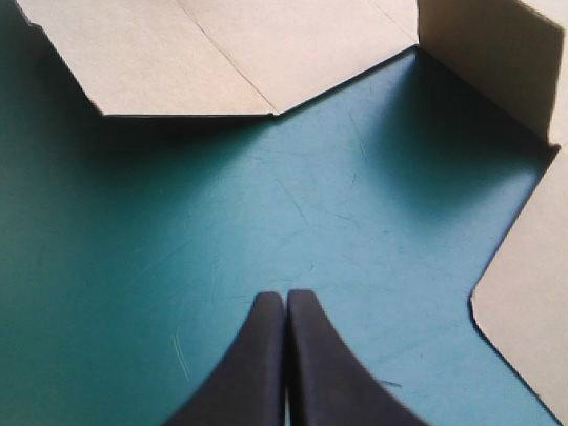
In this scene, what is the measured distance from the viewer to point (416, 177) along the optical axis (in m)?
0.263

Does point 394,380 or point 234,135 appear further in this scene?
point 234,135

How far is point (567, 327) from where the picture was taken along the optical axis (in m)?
0.229

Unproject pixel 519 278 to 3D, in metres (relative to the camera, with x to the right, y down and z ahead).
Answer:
(0.106, 0.029, 0.239)

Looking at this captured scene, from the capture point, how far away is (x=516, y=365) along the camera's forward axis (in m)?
0.221

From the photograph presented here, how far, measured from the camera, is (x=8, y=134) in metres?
0.262

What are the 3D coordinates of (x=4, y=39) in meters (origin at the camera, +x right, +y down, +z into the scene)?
(-0.158, -0.098, 0.292)

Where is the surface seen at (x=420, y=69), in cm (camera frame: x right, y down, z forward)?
(7.8, -8.3, 29.8)

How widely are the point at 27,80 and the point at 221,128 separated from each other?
0.109m

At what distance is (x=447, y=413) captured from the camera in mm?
211

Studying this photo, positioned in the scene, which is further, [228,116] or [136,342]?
[228,116]

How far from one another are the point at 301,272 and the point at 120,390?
3.46 inches

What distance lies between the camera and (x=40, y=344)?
0.214 m

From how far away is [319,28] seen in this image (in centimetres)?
31.0

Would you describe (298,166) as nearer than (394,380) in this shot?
No

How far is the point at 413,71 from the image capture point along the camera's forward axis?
298mm

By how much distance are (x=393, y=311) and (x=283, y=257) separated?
5.4cm

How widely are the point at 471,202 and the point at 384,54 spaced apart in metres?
0.104

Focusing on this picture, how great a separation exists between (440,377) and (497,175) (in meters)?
0.109

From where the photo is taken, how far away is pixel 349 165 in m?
0.264

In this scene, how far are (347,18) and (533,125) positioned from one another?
0.124 metres
